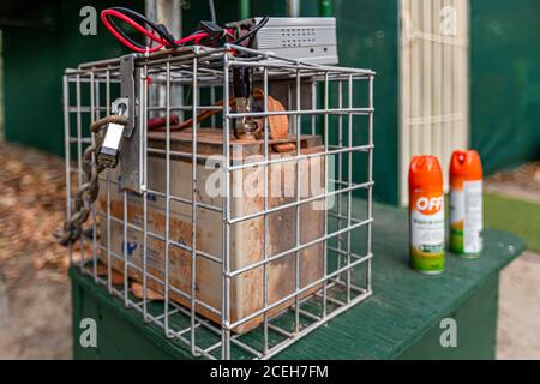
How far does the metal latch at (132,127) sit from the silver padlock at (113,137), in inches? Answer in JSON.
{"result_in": 1.0}

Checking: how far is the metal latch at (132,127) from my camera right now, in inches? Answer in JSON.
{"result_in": 34.5}

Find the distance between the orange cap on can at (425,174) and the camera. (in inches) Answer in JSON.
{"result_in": 42.7}

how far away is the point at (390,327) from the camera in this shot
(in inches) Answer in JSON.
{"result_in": 38.0}

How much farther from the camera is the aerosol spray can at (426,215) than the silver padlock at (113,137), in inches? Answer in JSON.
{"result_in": 8.8}

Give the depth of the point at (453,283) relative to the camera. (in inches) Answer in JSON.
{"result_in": 43.0}

